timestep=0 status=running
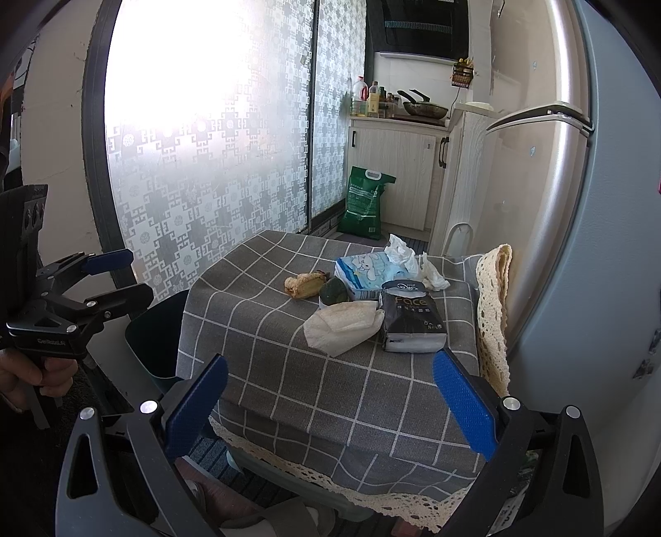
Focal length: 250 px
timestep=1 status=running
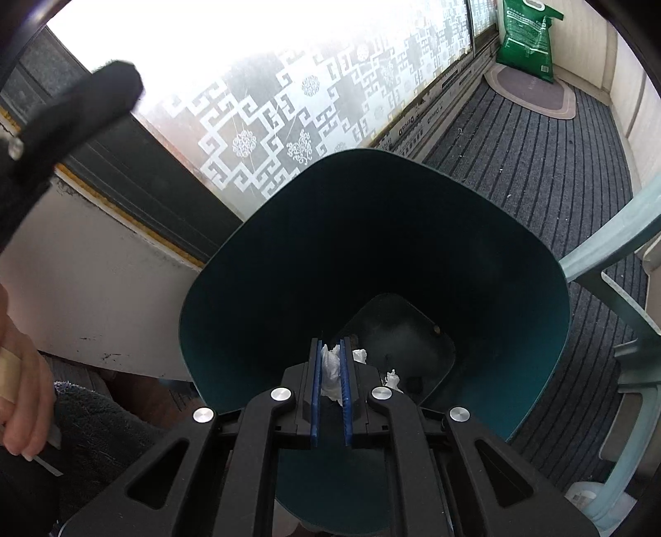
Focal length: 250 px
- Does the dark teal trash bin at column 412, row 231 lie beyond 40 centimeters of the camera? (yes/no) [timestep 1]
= no
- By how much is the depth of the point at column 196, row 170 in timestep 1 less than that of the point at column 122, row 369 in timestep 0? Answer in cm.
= 22.5
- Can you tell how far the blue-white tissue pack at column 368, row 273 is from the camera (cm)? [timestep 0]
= 27.7
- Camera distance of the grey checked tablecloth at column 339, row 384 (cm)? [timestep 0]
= 17.6
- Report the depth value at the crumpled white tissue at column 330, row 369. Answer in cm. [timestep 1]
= 11.1
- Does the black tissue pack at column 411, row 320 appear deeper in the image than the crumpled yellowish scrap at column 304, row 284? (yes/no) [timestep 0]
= no
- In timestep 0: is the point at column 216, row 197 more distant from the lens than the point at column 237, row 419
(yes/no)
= yes
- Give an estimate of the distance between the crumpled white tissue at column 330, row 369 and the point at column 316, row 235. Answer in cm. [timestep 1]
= 15.5
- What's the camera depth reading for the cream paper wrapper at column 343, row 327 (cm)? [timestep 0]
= 19.4
